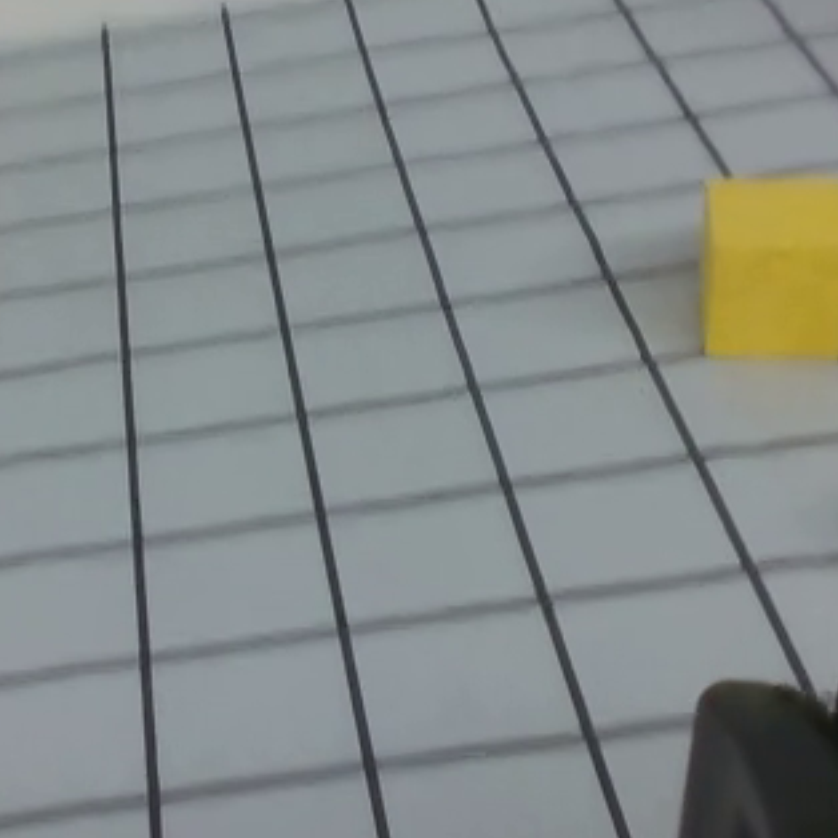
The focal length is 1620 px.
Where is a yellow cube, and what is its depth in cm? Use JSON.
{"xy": [775, 265], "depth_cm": 45.0}
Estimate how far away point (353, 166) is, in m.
0.59
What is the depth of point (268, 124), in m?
0.62
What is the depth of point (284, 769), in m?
0.38
